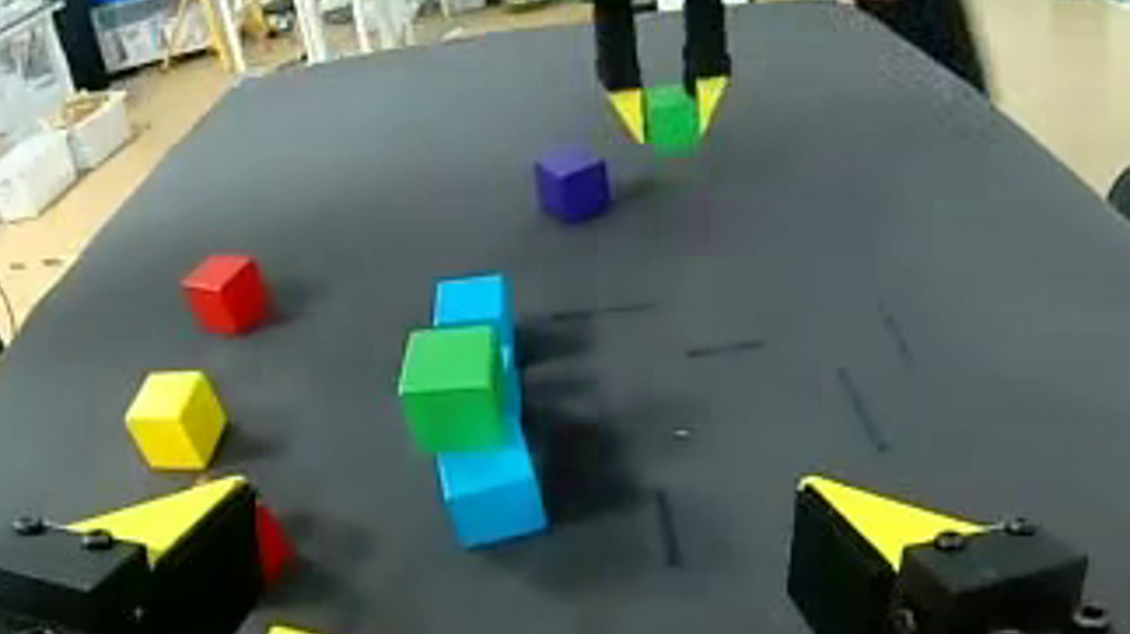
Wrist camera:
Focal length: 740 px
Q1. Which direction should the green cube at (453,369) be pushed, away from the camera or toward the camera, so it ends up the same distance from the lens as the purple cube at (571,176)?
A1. away from the camera

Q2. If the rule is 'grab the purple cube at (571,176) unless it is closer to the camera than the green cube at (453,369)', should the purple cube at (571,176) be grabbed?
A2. yes

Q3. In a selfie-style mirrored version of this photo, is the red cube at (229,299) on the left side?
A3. no

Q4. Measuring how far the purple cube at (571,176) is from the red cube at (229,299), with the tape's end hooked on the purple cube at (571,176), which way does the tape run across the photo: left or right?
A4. left

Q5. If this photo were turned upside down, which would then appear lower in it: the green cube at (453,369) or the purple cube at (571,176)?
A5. the purple cube

